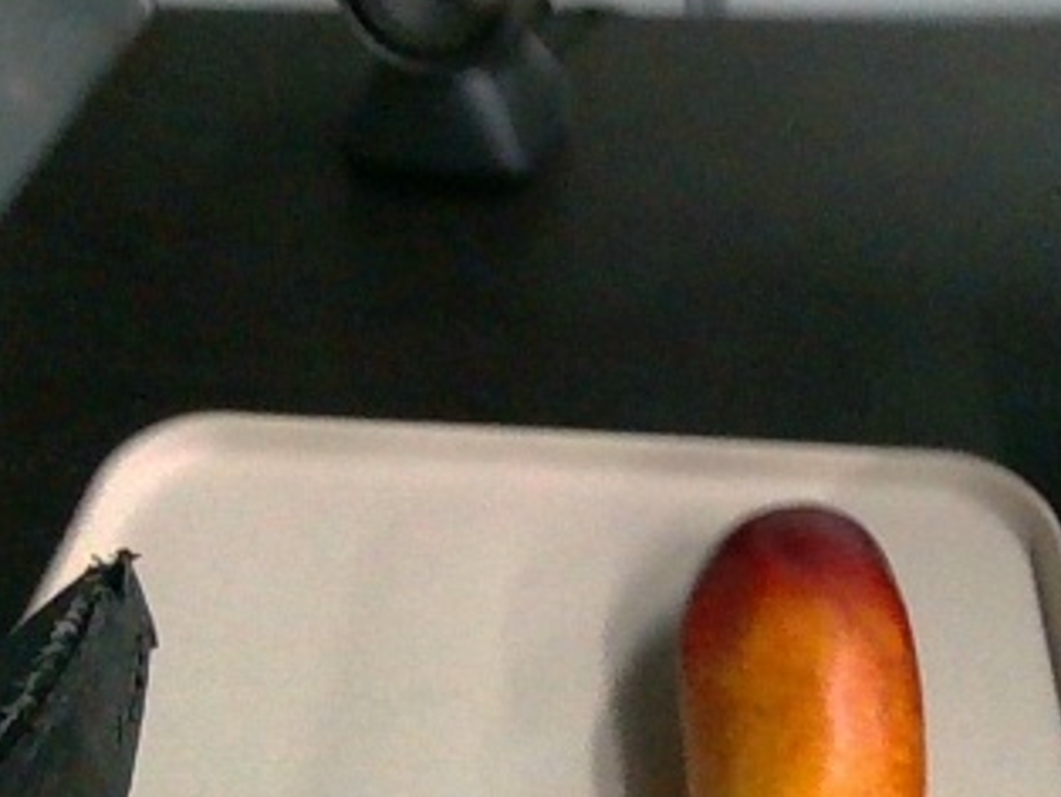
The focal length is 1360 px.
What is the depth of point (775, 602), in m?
0.335
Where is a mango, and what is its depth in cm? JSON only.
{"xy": [802, 734], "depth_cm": 31.0}
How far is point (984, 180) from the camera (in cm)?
57.6
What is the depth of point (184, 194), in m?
0.582
